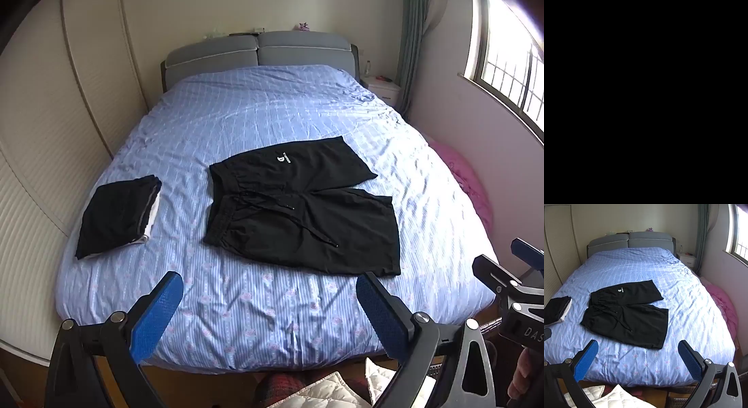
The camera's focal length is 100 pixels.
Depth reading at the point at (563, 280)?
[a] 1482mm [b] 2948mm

[a] 1482mm

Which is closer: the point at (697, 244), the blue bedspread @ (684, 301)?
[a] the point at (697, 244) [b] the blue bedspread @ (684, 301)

[b] the blue bedspread @ (684, 301)

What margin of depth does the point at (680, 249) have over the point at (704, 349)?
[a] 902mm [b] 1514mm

[b] 1514mm

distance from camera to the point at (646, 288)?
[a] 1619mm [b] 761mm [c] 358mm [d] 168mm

[b] 761mm

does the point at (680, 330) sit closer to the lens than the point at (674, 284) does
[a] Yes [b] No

[a] Yes

